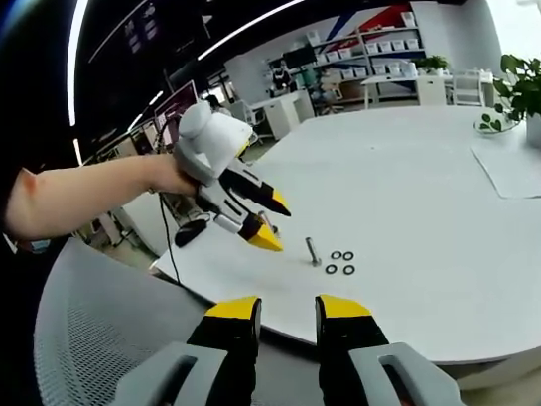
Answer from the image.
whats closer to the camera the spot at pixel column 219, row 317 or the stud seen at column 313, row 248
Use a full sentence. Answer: Of the two, the spot at pixel column 219, row 317 and the stud seen at column 313, row 248, the one nearest the camera is the spot at pixel column 219, row 317.
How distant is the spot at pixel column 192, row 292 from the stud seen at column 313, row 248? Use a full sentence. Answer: As the crow flies, the stud seen at column 313, row 248 to the spot at pixel column 192, row 292 is 274 mm.
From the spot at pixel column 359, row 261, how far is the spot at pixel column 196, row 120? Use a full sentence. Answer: The estimated distance from the spot at pixel column 196, row 120 to the spot at pixel column 359, row 261 is 299 mm.
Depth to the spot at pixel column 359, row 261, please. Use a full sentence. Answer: In camera coordinates, the spot at pixel column 359, row 261 has a depth of 302 mm.
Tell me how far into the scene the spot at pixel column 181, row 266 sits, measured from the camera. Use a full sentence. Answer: Seen from the camera, the spot at pixel column 181, row 266 lies at a depth of 471 mm.
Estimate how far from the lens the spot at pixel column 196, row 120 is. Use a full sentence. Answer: From where the picture was taken, the spot at pixel column 196, row 120 is about 180 mm away.
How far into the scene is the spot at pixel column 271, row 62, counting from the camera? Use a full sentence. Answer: The distance between the lens and the spot at pixel column 271, row 62 is 4969 mm.
